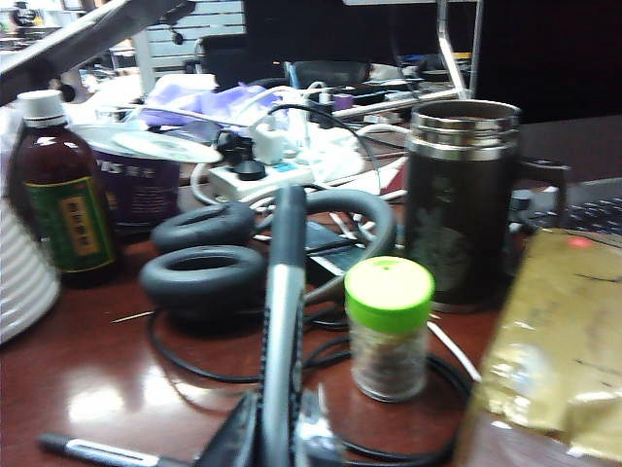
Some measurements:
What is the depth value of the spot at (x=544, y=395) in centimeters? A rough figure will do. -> 17 centimeters
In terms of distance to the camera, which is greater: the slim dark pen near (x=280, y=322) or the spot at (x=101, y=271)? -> the spot at (x=101, y=271)
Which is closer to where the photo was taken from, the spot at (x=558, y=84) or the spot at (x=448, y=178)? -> the spot at (x=448, y=178)
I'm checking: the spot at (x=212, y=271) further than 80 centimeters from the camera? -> no
